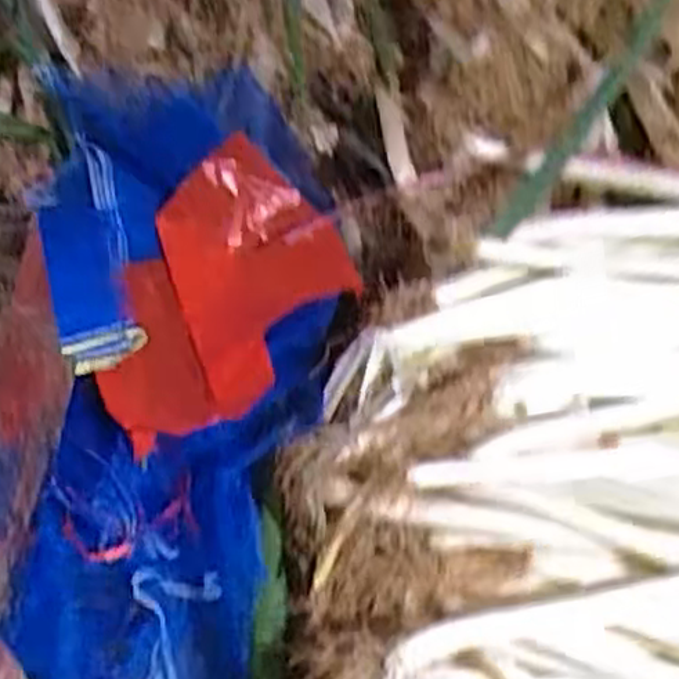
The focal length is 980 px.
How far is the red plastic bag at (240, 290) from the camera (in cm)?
89.0
